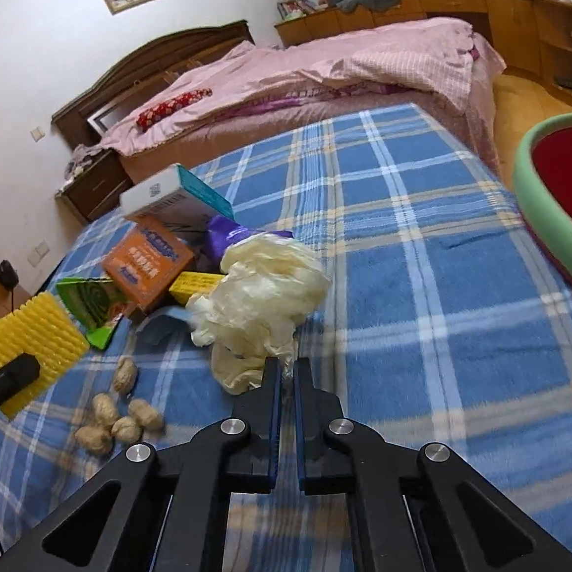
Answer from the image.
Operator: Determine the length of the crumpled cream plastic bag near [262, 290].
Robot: Roughly 7.1 cm at its longest.
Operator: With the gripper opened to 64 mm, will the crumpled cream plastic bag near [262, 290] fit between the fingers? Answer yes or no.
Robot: yes
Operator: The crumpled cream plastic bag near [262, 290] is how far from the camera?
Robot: Roughly 12.6 cm from the viewpoint.
